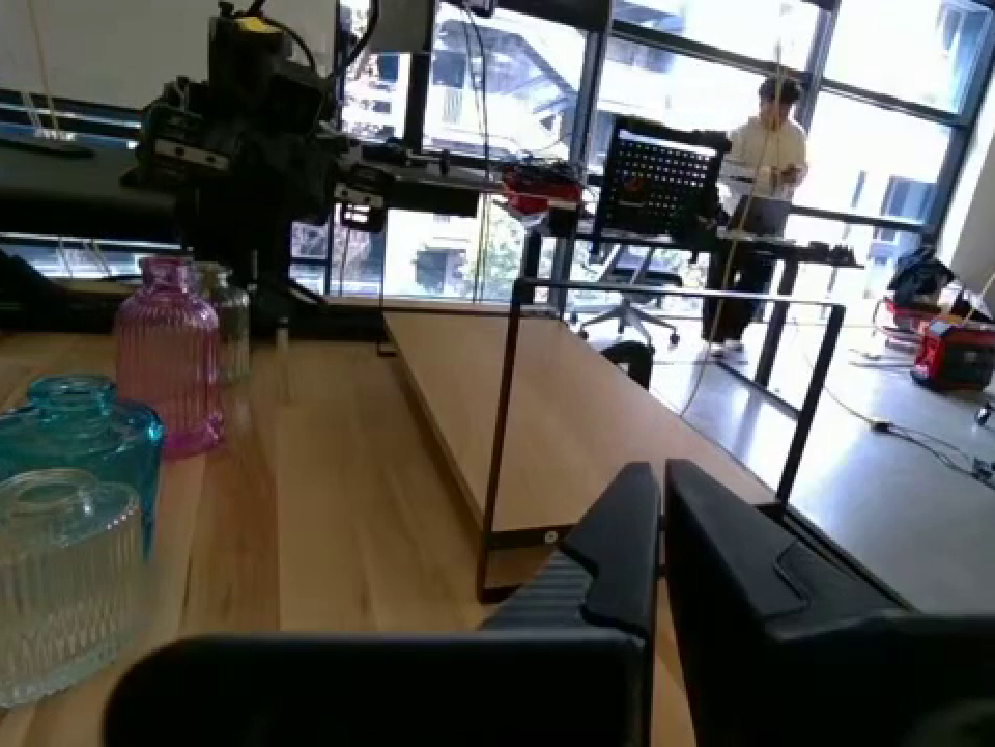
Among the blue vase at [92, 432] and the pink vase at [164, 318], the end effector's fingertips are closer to the blue vase.
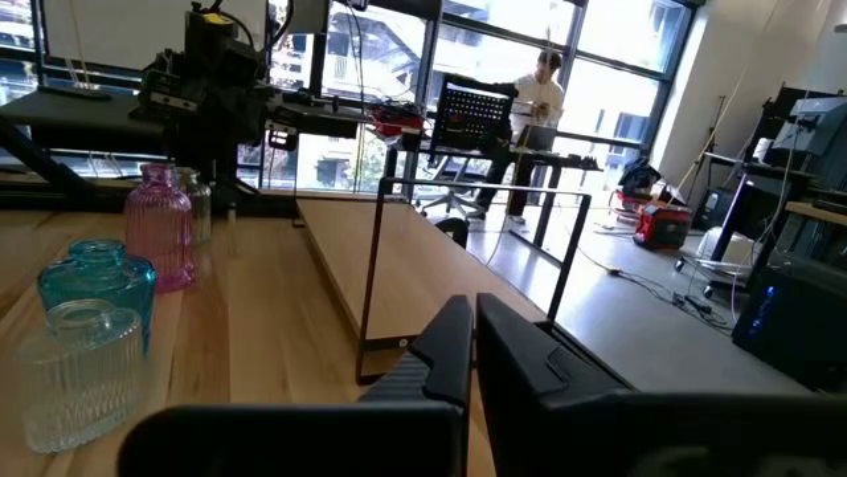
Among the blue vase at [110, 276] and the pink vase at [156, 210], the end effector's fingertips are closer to the blue vase.
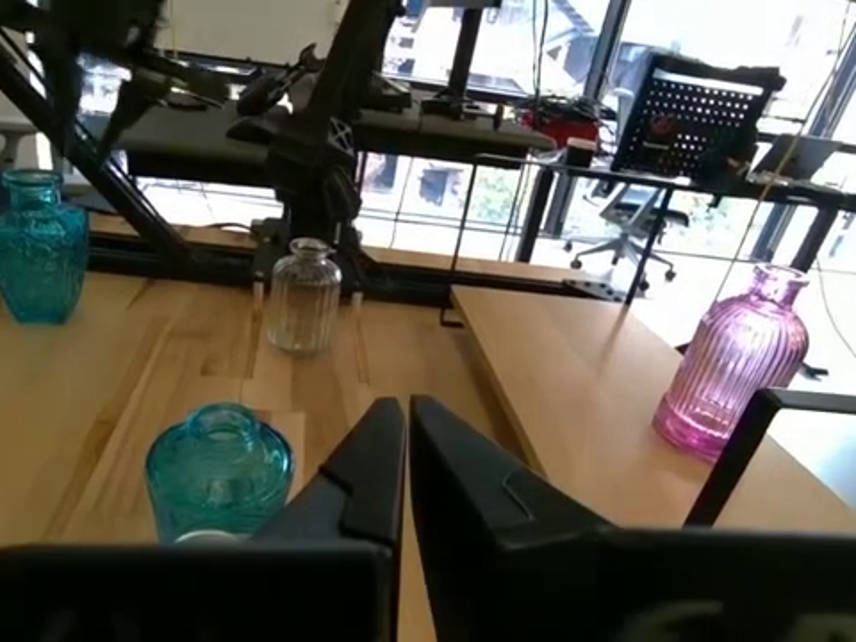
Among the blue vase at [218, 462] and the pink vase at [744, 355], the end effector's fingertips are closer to the blue vase.
